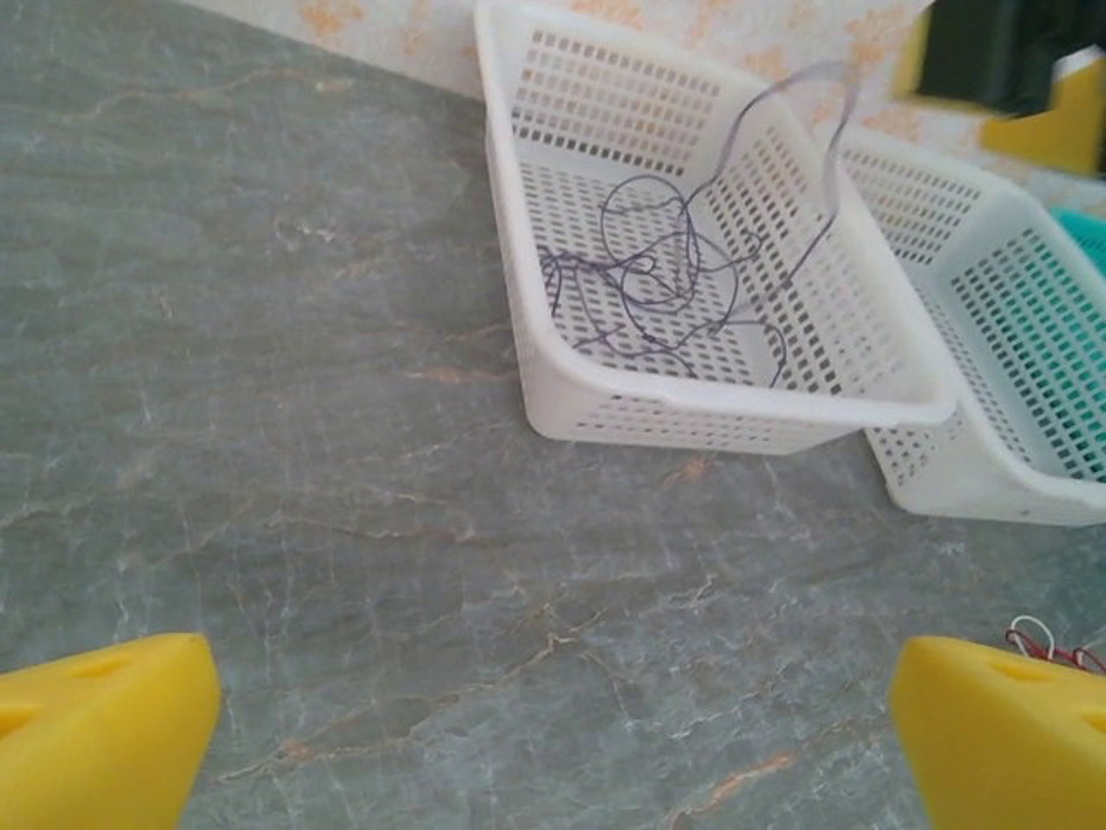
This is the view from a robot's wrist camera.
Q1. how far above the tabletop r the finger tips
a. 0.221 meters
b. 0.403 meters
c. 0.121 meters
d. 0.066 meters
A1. a. 0.221 meters

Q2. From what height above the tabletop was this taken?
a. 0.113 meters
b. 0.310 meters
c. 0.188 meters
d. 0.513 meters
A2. b. 0.310 meters

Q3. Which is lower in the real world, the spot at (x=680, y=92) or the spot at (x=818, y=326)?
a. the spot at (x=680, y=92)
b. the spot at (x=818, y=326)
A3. b. the spot at (x=818, y=326)

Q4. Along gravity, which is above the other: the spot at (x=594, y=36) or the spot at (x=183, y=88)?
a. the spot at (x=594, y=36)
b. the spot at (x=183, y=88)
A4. a. the spot at (x=594, y=36)

